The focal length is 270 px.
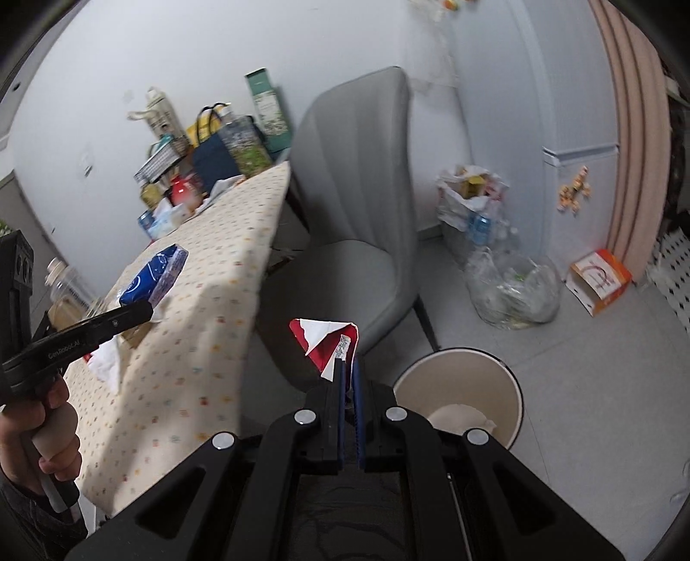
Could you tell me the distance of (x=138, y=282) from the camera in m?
0.174

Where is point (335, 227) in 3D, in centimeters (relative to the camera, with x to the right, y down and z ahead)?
(-3.0, -21.0, 80.1)

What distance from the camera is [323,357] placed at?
0.148 metres

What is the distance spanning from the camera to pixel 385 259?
26.79 inches

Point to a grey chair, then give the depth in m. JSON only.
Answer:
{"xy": [358, 207], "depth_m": 0.708}

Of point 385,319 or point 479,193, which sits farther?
point 479,193

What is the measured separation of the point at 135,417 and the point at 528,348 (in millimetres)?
1033

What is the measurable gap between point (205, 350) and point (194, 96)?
113.9 cm

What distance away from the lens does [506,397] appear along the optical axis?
38.8cm

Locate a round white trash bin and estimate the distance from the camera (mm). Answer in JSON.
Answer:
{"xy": [457, 389], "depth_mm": 526}

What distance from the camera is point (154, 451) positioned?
14.3cm

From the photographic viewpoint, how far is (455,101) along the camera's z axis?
0.832 m

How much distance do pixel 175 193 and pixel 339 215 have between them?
56.4cm

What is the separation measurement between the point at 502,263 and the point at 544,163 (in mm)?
387

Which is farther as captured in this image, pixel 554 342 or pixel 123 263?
pixel 123 263

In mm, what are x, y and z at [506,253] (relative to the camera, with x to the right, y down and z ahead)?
(606, -156, 851)

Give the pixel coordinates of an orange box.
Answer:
(600, 281)

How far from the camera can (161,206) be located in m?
0.634

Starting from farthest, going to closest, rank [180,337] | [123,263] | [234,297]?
[123,263] → [234,297] → [180,337]

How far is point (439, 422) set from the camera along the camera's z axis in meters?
0.559
